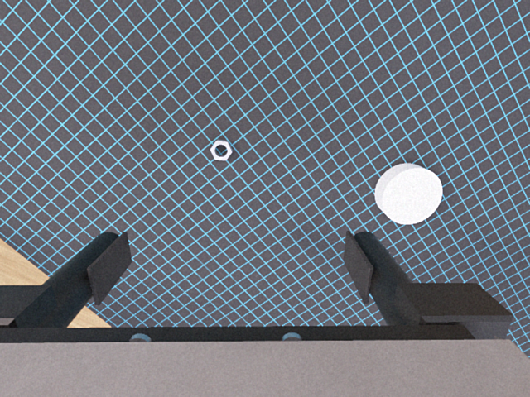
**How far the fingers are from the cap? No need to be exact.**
141mm

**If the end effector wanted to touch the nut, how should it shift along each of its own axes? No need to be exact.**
left by 21mm, up by 23mm, forward by 90mm

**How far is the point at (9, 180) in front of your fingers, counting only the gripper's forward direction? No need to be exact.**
93mm

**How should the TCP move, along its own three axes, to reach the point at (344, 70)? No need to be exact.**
right by 65mm, up by 77mm, forward by 95mm

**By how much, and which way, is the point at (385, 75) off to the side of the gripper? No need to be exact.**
right by 93mm

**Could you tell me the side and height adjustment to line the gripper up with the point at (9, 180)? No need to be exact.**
left by 171mm, up by 3mm

